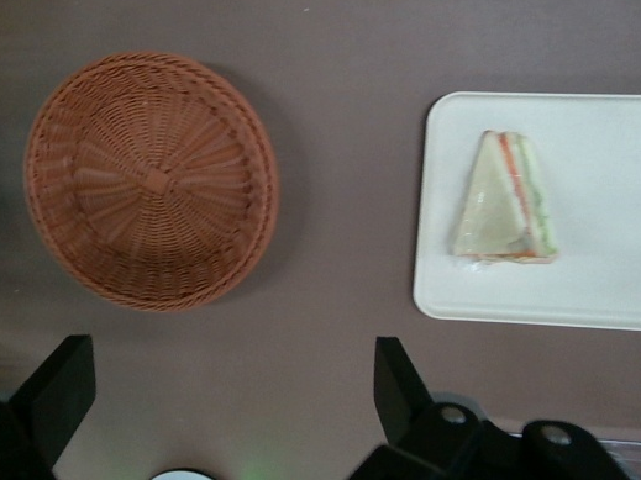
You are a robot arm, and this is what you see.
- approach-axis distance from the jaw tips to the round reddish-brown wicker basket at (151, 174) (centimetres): 41.0
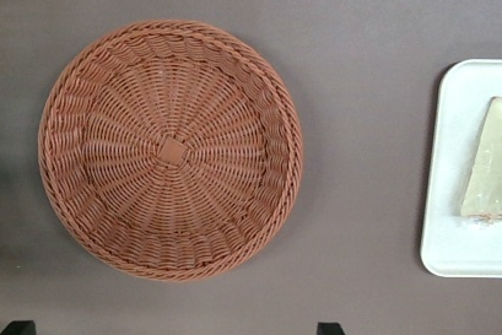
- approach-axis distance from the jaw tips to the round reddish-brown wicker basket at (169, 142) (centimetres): 40.8
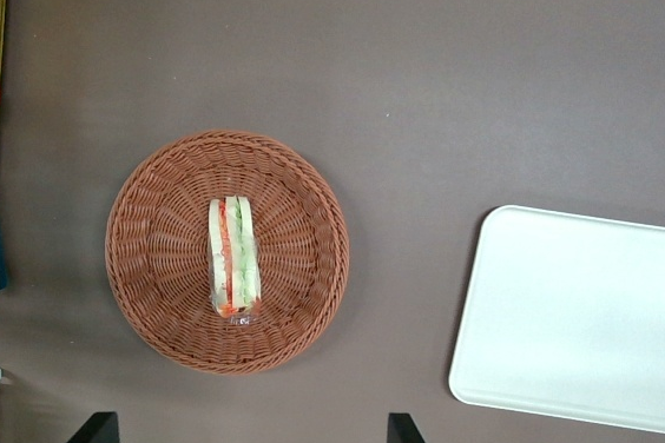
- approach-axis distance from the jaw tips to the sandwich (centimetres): 33.1
